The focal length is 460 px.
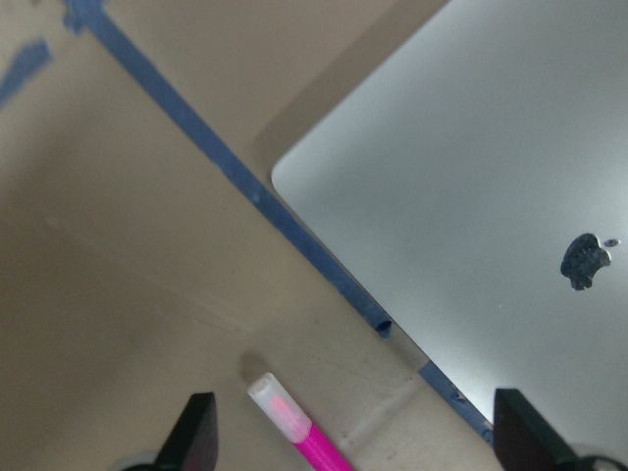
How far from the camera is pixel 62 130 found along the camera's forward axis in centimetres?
18.6

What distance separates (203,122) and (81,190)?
0.059 m

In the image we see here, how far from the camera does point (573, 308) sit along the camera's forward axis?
25.6 centimetres

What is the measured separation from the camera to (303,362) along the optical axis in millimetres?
237

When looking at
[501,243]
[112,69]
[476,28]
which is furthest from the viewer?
[501,243]

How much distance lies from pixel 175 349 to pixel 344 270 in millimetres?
90

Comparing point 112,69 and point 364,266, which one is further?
point 364,266

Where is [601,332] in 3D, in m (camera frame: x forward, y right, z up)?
(0.265, 0.161, -0.057)

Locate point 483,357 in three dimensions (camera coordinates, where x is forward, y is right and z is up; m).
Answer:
(0.253, 0.089, -0.068)

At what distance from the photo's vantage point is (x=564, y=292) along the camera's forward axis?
0.252 metres

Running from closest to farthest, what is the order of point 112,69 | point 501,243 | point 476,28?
point 112,69 → point 476,28 → point 501,243

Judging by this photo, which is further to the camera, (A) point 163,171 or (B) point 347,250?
(B) point 347,250

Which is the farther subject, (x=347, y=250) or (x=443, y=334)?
(x=443, y=334)

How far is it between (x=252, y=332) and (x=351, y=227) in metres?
0.071

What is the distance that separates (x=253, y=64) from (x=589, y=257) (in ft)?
0.657

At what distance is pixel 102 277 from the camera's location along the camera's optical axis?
0.205 m

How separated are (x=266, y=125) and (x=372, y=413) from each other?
165mm

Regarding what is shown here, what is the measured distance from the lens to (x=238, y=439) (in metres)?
0.240

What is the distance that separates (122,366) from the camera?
0.711 feet

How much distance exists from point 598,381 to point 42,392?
0.302 metres

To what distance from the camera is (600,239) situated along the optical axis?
247mm

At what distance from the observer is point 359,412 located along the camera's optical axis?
9.92 inches

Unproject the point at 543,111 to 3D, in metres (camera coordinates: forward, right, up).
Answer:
(0.222, 0.107, 0.060)
